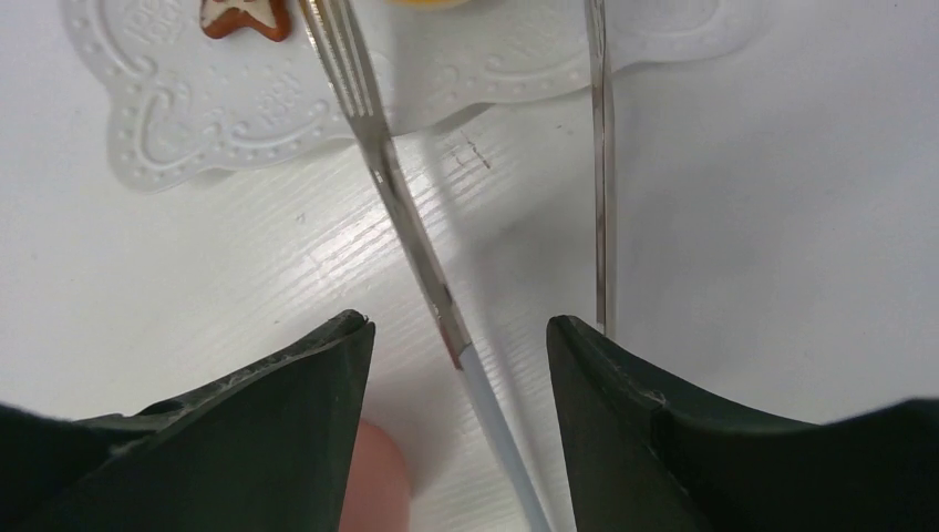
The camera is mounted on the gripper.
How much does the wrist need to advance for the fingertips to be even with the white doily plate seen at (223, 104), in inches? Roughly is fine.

approx. 4 in

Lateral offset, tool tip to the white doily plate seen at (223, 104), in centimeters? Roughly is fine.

10 cm left

